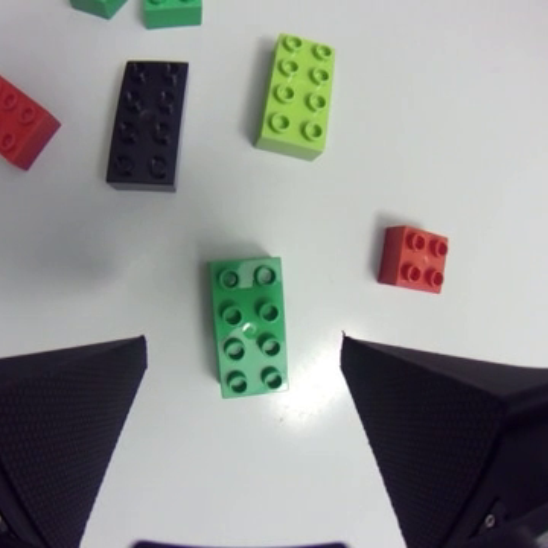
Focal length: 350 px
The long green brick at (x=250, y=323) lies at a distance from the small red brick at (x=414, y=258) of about 4 inches.
